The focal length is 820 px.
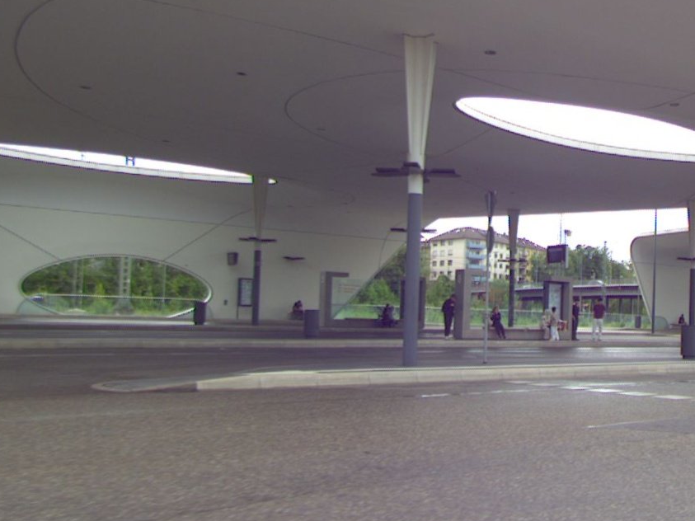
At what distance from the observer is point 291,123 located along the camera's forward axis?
26537 mm

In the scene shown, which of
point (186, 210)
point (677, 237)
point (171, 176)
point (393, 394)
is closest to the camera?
point (393, 394)

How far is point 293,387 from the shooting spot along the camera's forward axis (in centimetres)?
1354

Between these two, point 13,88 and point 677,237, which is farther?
point 677,237

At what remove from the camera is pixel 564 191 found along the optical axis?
37.1 meters

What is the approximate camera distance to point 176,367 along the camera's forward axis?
54.4ft

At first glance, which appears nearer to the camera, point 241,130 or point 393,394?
point 393,394

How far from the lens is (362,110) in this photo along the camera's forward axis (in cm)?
2436

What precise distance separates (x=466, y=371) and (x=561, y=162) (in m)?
18.1

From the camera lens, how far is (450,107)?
25505 millimetres

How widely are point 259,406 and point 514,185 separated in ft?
90.3

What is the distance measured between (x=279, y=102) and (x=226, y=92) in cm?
151

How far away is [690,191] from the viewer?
3498cm

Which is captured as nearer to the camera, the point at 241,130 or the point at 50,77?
the point at 50,77

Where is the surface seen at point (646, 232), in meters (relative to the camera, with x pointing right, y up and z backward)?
(23.07, 2.12, -60.47)

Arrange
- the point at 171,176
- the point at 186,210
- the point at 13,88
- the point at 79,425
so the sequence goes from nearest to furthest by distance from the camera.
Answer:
the point at 79,425, the point at 13,88, the point at 171,176, the point at 186,210

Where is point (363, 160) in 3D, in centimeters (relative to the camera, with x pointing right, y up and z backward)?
(71, 374, -3223)

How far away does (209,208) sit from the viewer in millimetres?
47394

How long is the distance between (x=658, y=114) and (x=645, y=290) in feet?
142

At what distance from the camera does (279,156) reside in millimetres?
32507

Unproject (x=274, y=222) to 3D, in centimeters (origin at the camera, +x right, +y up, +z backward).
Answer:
(-397, 213, -4926)

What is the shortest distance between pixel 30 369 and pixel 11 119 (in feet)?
51.8

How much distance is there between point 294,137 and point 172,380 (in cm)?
1639
